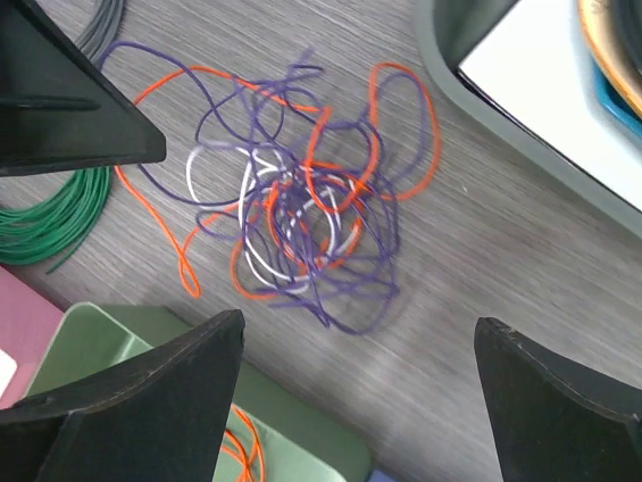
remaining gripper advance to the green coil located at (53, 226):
13.7 centimeters
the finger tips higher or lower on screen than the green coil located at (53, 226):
lower
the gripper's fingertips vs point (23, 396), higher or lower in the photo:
higher
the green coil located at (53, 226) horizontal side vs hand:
left
